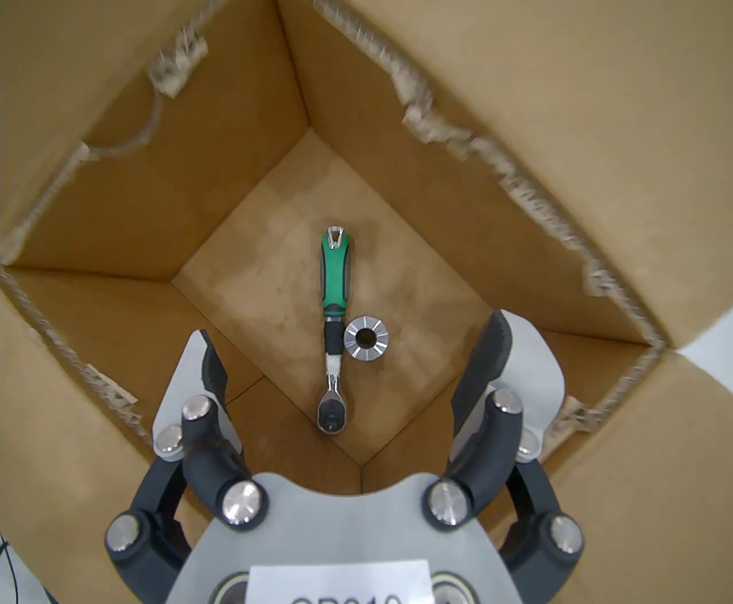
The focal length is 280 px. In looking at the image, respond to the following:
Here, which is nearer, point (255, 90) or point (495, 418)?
point (495, 418)

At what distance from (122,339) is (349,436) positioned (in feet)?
0.722

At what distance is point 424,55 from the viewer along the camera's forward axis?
127 millimetres

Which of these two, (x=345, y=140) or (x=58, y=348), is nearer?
(x=58, y=348)

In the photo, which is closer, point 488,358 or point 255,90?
point 488,358

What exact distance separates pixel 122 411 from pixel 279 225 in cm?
20.3

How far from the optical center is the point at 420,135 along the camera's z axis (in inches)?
6.12

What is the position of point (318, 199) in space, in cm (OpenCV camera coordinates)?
(-3.6, -10.7, 28.8)

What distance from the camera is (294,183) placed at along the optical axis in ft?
0.943

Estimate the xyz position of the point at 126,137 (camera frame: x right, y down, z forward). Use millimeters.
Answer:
(-129, -95, 150)

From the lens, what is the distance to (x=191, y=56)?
5.63 inches

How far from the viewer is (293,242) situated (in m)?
0.290

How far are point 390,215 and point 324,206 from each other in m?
0.070

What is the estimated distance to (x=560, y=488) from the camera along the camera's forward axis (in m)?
0.128

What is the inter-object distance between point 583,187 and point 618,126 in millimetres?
31

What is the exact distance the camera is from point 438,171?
172 millimetres

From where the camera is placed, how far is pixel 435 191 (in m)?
0.194
